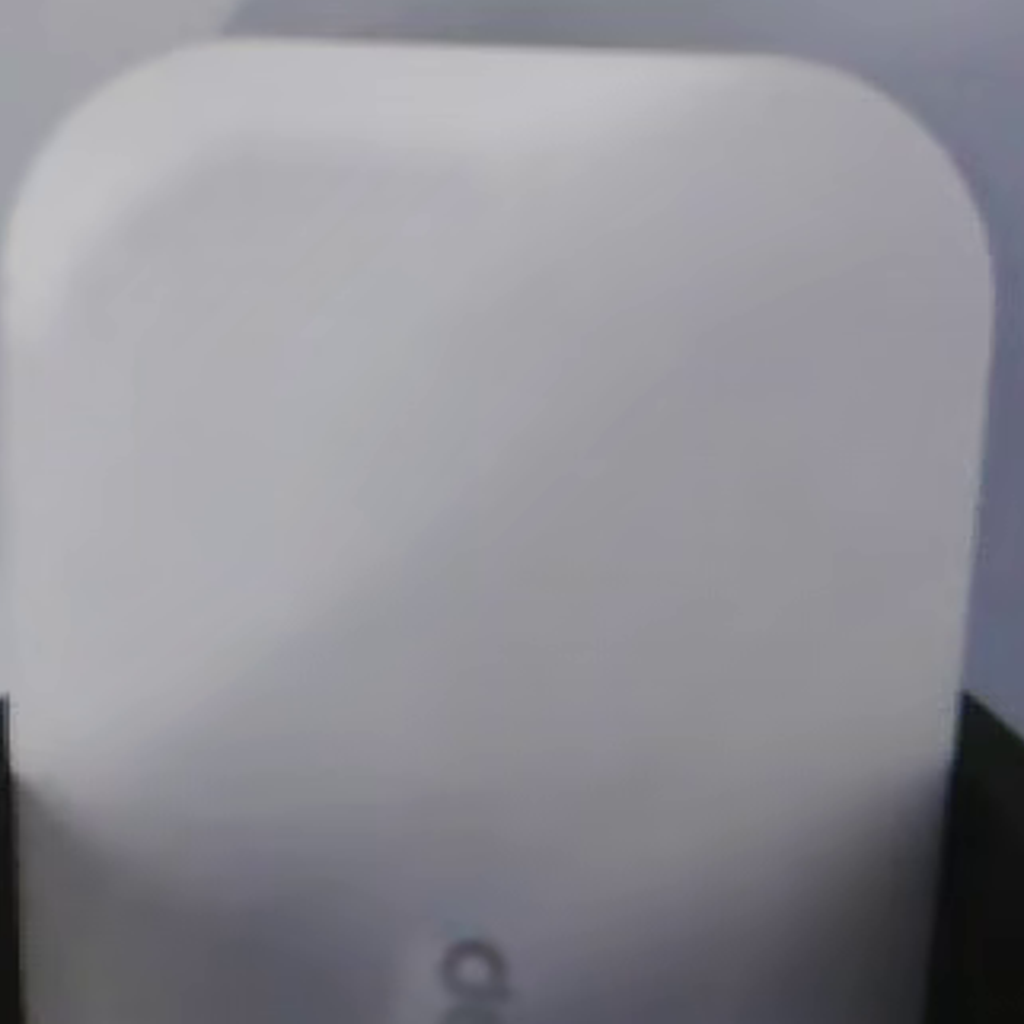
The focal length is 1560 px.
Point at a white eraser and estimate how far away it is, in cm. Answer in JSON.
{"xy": [496, 575], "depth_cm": 9.9}
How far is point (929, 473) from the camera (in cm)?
9.8
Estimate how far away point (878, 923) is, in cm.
10.3
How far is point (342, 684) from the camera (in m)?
0.100
